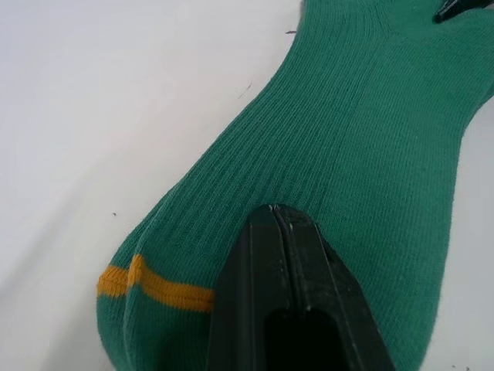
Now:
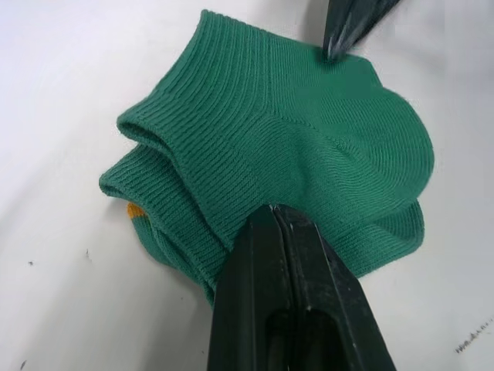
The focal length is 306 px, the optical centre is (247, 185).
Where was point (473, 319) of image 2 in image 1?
out of view
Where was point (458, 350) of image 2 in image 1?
out of view
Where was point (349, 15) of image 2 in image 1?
out of view
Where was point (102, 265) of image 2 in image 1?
hidden
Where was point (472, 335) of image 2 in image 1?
out of view
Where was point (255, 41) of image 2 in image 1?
out of view
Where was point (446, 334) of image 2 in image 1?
out of view
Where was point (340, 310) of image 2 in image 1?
on the gripper
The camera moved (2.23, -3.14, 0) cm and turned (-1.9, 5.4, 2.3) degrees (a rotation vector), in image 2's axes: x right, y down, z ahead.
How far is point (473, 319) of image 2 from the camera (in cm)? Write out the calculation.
Match in image 1: out of view, so can't triangulate
Estimated depth ≈ 11.8 cm
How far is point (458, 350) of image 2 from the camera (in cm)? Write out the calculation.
Match in image 1: out of view, so can't triangulate
Estimated depth ≈ 11.3 cm
